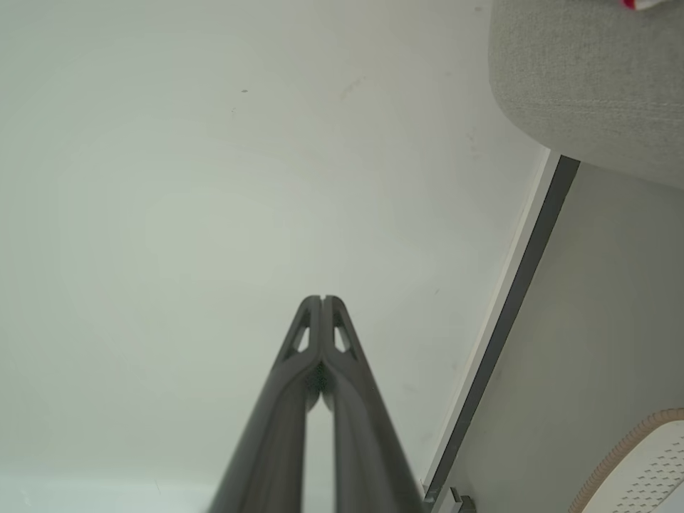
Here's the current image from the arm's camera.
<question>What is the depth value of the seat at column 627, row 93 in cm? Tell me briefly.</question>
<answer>Around 20.5 cm.</answer>
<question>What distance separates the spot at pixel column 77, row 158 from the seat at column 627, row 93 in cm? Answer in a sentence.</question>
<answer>I'd say 70.2 cm.</answer>
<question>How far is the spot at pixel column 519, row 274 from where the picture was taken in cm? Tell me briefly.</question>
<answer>Roughly 73.9 cm from the viewpoint.</answer>
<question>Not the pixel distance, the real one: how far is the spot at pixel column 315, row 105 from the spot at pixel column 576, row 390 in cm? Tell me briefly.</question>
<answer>About 66.2 cm.</answer>
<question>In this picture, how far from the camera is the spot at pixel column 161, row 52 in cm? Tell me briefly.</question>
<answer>About 51.7 cm.</answer>
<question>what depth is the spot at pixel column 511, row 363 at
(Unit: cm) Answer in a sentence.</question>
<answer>The depth is 78.6 cm.</answer>
